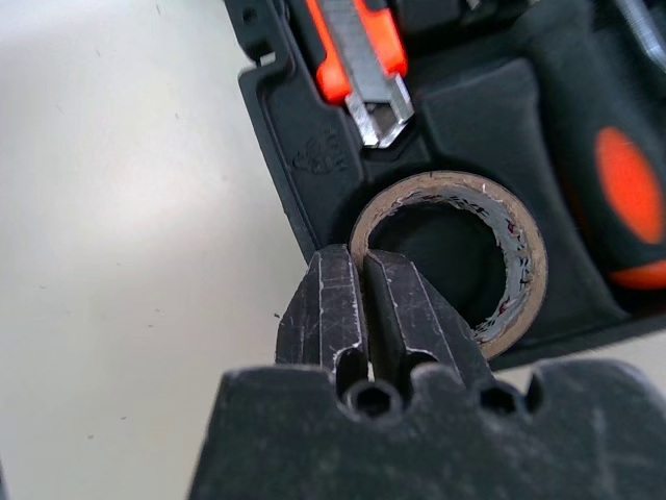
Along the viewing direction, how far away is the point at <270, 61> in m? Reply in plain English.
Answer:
I'd say 0.120 meters.
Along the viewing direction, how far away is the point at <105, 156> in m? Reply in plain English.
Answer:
I'd say 0.141 meters.
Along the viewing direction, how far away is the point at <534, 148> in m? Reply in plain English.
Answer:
I'd say 0.108 meters.
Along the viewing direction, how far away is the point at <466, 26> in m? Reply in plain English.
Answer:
I'd say 0.117 meters.
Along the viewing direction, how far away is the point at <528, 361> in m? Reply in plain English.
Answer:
I'd say 0.101 meters.
